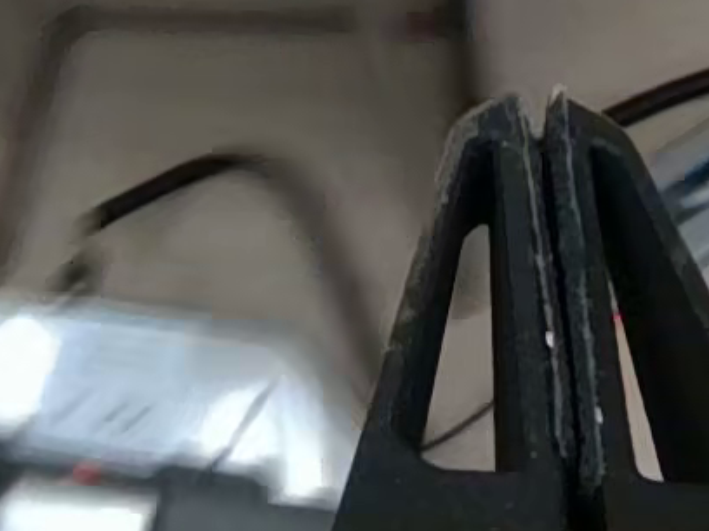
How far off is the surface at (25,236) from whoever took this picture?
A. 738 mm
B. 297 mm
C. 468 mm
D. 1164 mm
D
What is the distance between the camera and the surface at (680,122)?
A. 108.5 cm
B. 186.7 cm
A
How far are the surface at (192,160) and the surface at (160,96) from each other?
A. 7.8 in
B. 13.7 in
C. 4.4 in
C
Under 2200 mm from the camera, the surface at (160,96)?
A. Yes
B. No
A
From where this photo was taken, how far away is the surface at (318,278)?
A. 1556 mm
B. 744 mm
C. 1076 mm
C
